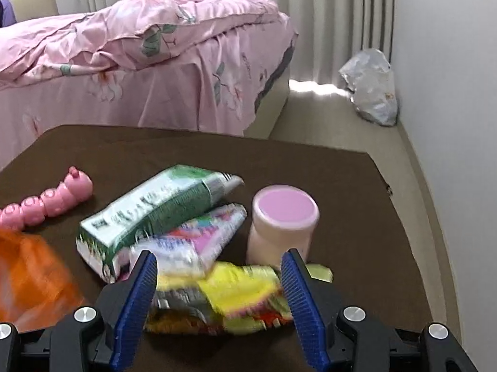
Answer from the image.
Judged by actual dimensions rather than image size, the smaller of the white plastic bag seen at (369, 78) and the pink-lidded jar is the pink-lidded jar.
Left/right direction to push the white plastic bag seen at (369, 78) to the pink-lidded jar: left.
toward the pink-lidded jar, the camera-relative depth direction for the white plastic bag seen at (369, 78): closer
